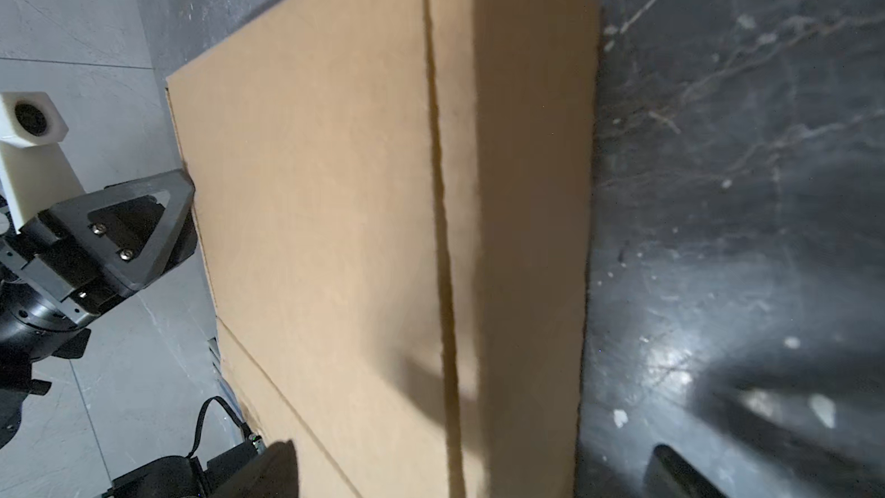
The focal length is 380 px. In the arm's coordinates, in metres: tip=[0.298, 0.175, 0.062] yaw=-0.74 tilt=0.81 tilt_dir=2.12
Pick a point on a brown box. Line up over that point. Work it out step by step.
Brown box: at (383, 123)
Where the gripper would land: (471, 456)
Gap right in the image ≈ -0.023 m
Gap up in the image ≈ 0.075 m
Image right, in the arm's axes = (cos(yaw), sin(yaw)) = (cos(-0.74), sin(-0.74)) = (0.738, -0.674)
Image up, in the arm's axes = (-sin(yaw), cos(yaw)) = (0.674, 0.738)
Move = gap right × image right + gap up × image up = -0.023 × (0.738, -0.674) + 0.075 × (0.674, 0.738) = (0.034, 0.071) m
Target = tip + move = (0.298, 0.175) + (0.034, 0.071) = (0.332, 0.246) m
Length of the move = √(0.034² + 0.071²) = 0.079 m
Lined up to begin with (within 0.02 m)? 0.079 ≥ 0.02, so no
